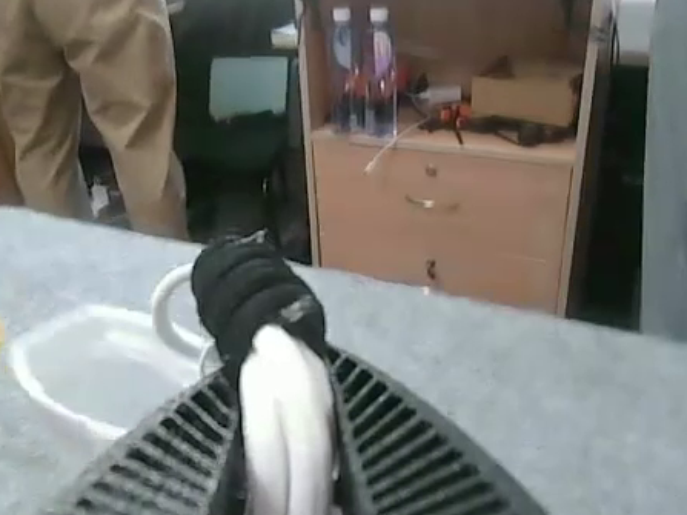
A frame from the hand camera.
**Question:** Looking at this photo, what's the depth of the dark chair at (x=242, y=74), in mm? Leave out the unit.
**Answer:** 1811

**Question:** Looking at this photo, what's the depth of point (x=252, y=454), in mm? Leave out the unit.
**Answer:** 107

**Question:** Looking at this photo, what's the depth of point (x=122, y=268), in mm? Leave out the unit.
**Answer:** 634

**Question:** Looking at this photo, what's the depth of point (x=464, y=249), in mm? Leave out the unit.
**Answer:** 1445

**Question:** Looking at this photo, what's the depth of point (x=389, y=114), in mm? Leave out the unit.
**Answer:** 1483

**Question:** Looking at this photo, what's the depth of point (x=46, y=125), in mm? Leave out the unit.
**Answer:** 1452

